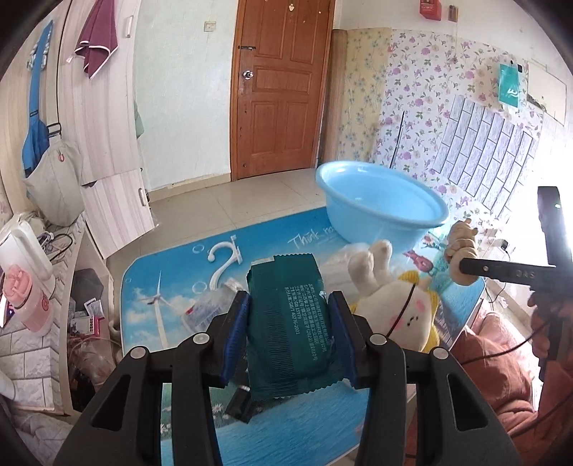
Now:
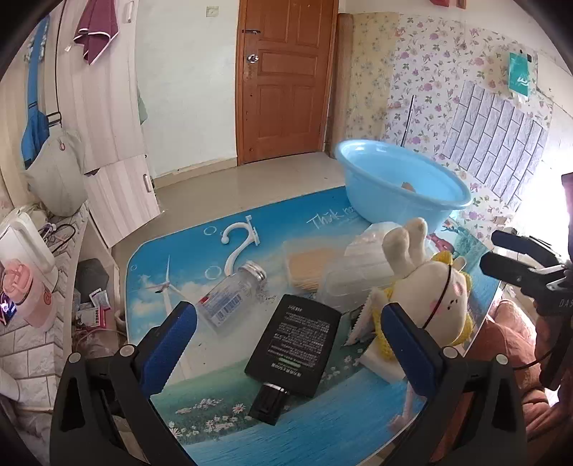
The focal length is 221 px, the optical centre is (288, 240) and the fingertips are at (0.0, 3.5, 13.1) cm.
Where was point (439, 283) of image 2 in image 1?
[400, 302]
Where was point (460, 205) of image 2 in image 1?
[437, 223]
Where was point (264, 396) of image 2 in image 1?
[239, 397]
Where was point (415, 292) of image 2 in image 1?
[376, 309]
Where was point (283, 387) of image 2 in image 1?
[256, 390]
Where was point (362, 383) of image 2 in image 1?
[330, 391]
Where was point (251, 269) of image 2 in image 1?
[232, 285]
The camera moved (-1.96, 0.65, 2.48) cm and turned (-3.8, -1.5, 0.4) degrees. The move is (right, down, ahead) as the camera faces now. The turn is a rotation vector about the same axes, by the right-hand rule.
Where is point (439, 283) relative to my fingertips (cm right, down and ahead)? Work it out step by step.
In image 1: (400, 302)
Lens distortion: too large to triangulate
Depth ≈ 14.0 cm
Right of the camera ≈ 11.9 cm
Down from the camera ≈ 3.4 cm
From the fingertips = (right, down, depth) − fingertips = (11.9, 3.4, 14.0) − (0.0, 3.5, 13.1) = (11.9, -0.1, 0.9) cm
Would closing now pinch that exact spot? no
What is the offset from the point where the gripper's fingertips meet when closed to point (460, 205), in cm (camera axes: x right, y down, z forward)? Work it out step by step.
In image 1: (437, 223)
Lens distortion: too large to triangulate
Depth ≈ 23.0 cm
Right of the camera ≈ 23.4 cm
Down from the camera ≈ -4.7 cm
From the fingertips = (right, down, depth) − fingertips = (23.4, -4.7, 23.0) − (0.0, 3.5, 13.1) = (23.4, -8.2, 9.9) cm
Would closing now pinch that exact spot? no
